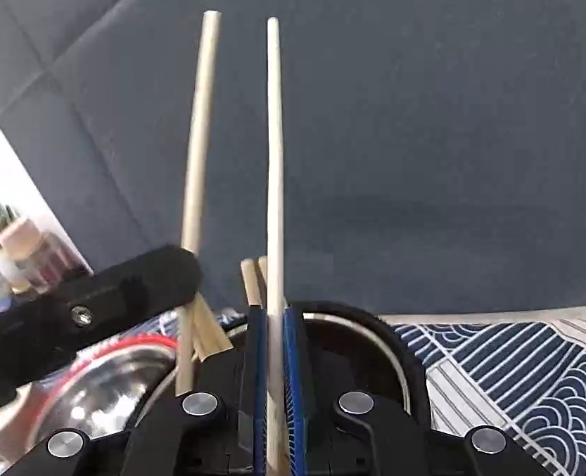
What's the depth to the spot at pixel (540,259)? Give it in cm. 26 cm
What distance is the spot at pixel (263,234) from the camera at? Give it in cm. 36 cm
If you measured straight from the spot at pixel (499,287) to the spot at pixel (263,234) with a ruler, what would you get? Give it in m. 0.19 m
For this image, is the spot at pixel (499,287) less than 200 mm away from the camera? no
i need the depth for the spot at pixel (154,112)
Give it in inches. 13 in
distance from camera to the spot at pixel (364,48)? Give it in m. 0.22 m
